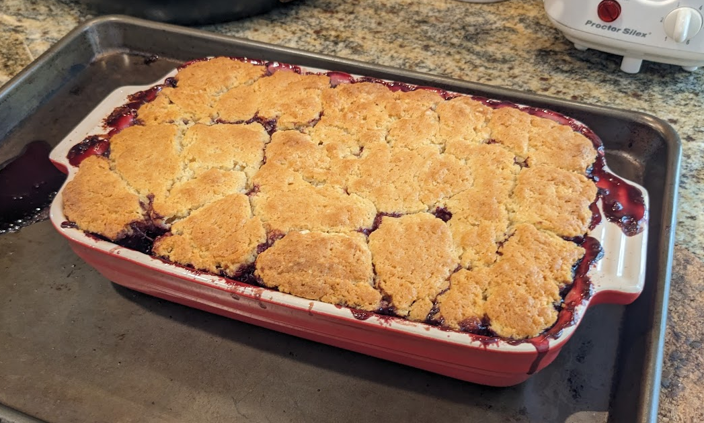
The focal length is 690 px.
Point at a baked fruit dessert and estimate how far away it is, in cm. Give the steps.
Position in the image: (346, 193)
Endpoints: (76, 150), (587, 230)
Apparent span = √((587 - 76)² + (230 - 150)²) = 517 px
Actual span ≈ 30.7 cm
Depth = focal length · actual span / apparent span = 690 · 30.7 / 517 = 41.0 cm
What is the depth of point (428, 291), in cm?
36.5
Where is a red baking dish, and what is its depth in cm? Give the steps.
Position in the image: (349, 321)
Endpoints: (54, 224), (633, 300)
Apparent span = √((633 - 54)² + (300 - 224)²) = 584 px
Actual span ≈ 31.3 cm
Depth = focal length · actual span / apparent span = 690 · 31.3 / 584 = 37.0 cm
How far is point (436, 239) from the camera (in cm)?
38.4
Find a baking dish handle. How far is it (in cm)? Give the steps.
Position in the image: (619, 262)
Endpoints: (614, 302), (633, 184)
Apparent span = √((633 - 614)² + (302 - 184)²) = 120 px
Actual span ≈ 6.4 cm
Depth = focal length · actual span / apparent span = 690 · 6.4 / 120 = 36.8 cm
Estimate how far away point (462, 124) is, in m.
0.45
